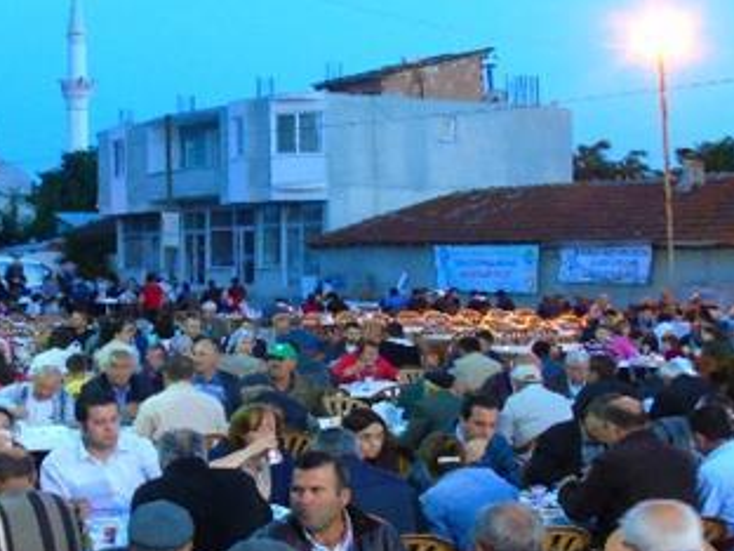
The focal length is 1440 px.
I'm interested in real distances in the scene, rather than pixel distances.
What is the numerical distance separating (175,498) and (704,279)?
89.8ft

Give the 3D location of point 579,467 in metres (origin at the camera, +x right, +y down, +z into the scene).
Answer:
(1.30, 1.17, 8.91)

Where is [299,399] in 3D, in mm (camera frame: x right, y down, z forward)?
(-551, 1005, 11772)

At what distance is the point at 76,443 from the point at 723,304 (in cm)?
2419

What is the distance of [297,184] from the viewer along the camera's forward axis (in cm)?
4245

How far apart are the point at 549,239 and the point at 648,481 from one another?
92.7 ft

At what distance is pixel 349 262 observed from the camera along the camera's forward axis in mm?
41116

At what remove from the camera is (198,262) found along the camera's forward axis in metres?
47.2

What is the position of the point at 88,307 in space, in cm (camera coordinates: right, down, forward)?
(-551, 63, 2829)

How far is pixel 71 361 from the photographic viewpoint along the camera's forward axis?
13.0m

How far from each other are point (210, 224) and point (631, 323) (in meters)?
26.7

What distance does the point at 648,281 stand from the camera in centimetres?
3307

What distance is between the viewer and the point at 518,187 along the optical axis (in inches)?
1666

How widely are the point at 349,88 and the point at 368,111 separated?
19.8 feet

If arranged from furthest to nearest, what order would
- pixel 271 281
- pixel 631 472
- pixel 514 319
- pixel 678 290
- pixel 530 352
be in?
1. pixel 271 281
2. pixel 678 290
3. pixel 514 319
4. pixel 530 352
5. pixel 631 472

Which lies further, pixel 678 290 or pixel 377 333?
pixel 678 290

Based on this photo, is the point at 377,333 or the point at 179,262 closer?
the point at 377,333

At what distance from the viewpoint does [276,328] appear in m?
19.3

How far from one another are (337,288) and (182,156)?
8.44 metres

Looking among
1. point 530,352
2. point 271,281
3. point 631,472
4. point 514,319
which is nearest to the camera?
point 631,472

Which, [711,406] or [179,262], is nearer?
[711,406]

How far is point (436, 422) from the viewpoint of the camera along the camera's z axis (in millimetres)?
10331

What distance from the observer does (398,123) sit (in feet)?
145
